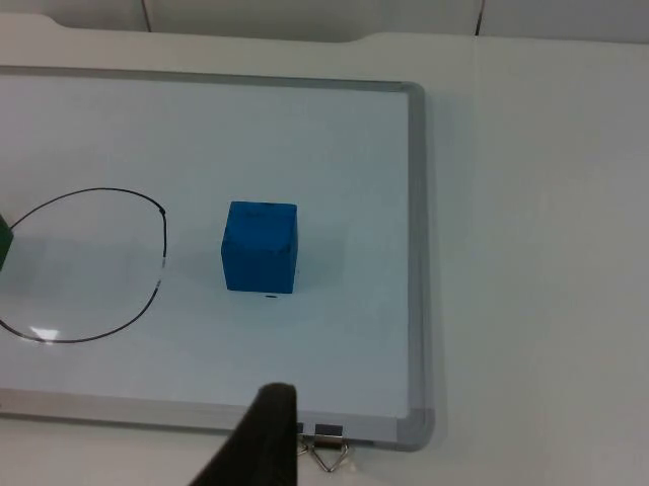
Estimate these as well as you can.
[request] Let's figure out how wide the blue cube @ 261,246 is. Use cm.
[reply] I'd say 5.4 cm.
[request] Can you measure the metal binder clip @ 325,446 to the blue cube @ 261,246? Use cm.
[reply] Around 14.1 cm.
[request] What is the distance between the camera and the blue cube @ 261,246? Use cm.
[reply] Maybe 43.1 cm.
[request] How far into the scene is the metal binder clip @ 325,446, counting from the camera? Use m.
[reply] 0.394 m, roughly.
